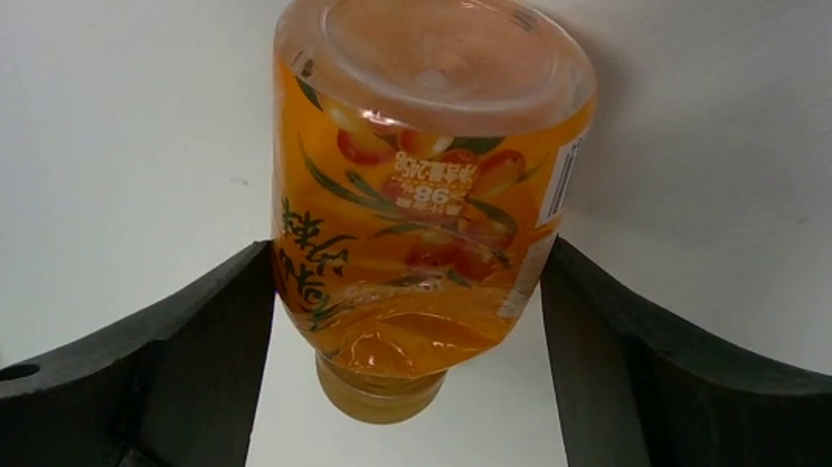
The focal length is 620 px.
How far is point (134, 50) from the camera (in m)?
0.21
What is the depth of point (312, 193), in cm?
11.4
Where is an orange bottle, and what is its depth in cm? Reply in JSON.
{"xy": [436, 101], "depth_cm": 10.7}
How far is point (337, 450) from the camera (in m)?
0.26
